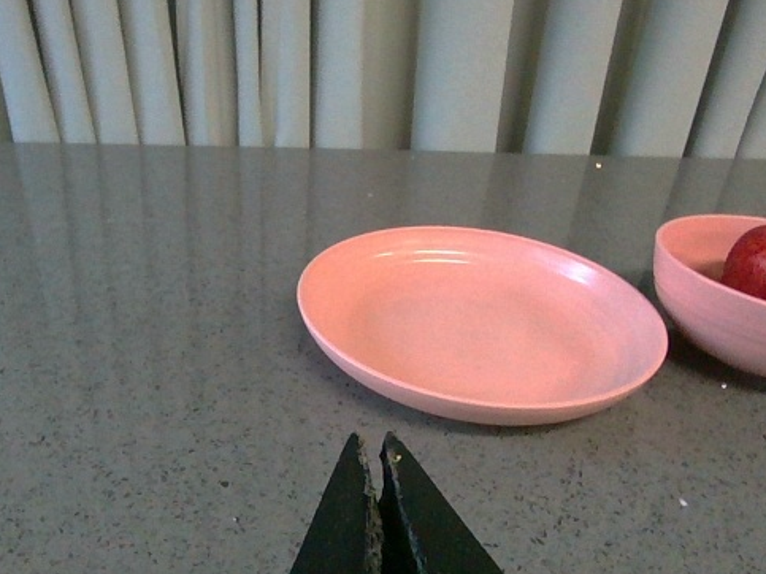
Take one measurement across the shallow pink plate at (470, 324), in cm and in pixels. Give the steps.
Real size ≈ 18.3 cm
Opposite edges: (298, 295), (664, 356)
Size in pixels = √((664 - 298)² + (356 - 295)²) = 371 px
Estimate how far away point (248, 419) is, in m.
0.296
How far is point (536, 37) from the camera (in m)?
0.682
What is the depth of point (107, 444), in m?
0.279
